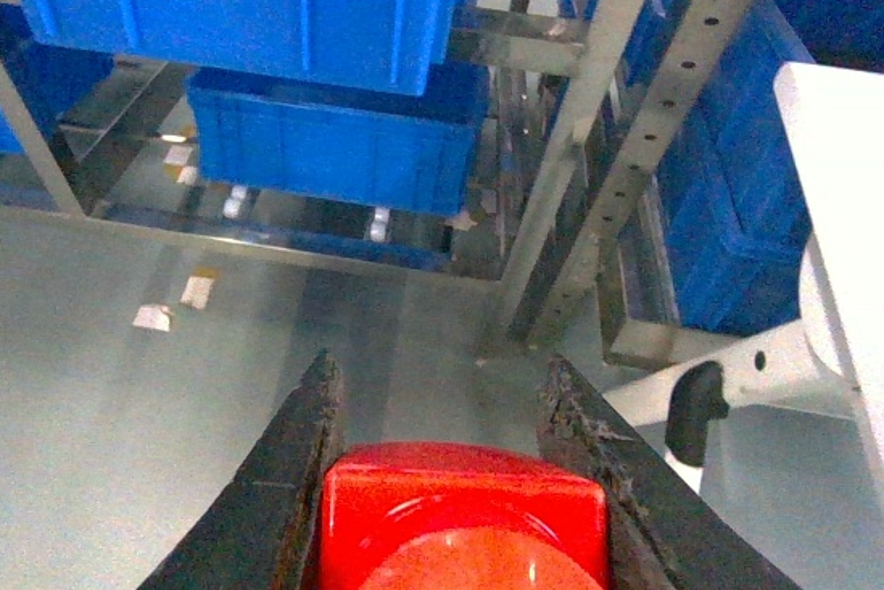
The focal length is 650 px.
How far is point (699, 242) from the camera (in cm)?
76.4
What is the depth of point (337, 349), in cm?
112.7
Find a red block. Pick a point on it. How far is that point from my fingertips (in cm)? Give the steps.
Where the fingertips would meet: at (440, 373), depth ≈ 10.1 cm
Red block: at (424, 519), depth ≈ 7.1 cm
Forward = object depth - fingertip depth = 7.1 - 10.1 = -3.0 cm
Right of the fingertips ≈ -0.4 cm
Down from the fingertips ≈ 0.9 cm
Distance = √(forward² + right² + down²) = √((-3.0)² + (-0.4)² + 0.9²) = 3.2 cm
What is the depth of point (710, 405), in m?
0.630
